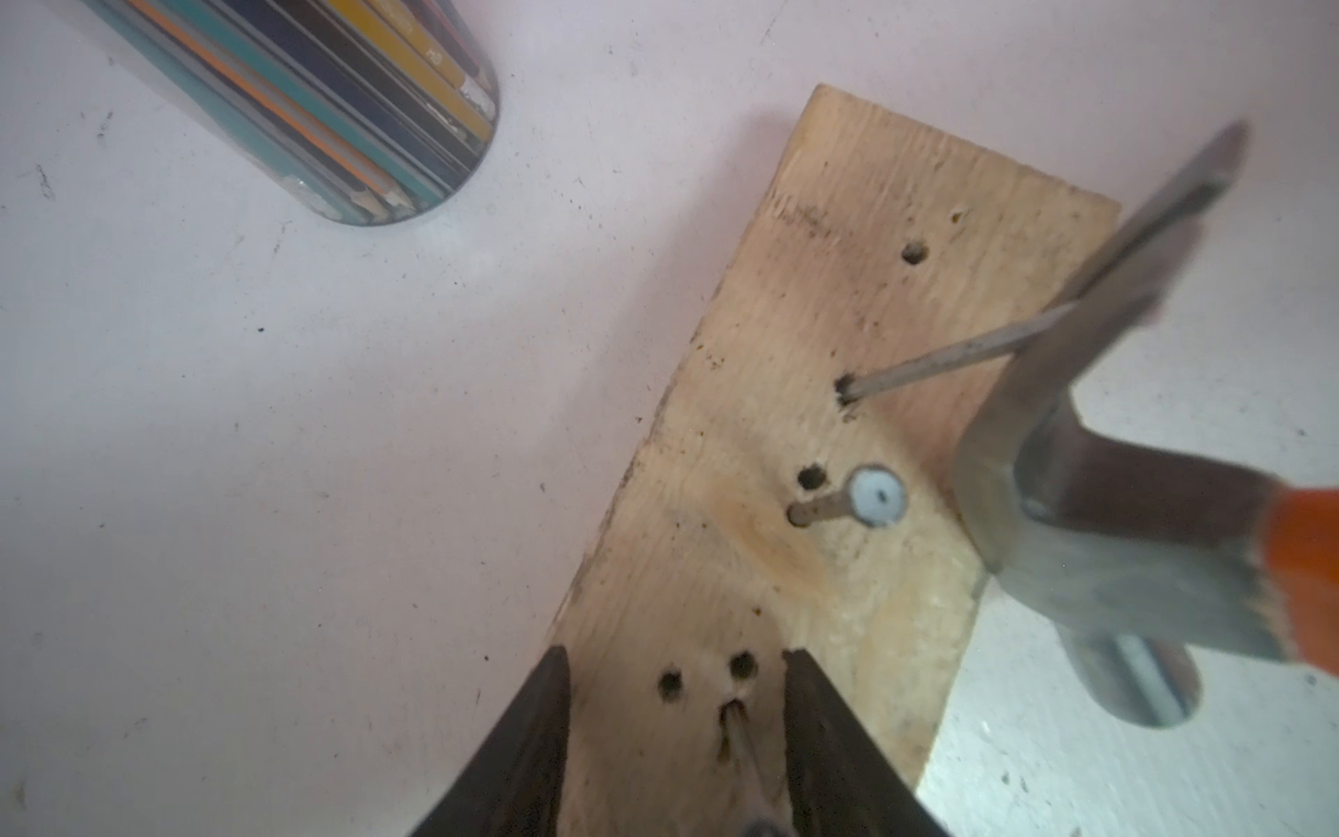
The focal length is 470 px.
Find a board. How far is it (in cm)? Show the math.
Location: (704, 582)
Edge pixels: (644, 440), (982, 573)
Span in the image = sqrt((982 - 644)**2 + (573 - 440)**2) = 363 px
Actual span ~ 7.9 cm
Depth = focal length * actual span / span in the image = 470 * 7.9 / 363 = 10.2 cm
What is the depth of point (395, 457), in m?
0.150
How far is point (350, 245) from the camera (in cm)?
16.4
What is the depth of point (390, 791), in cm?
13.3
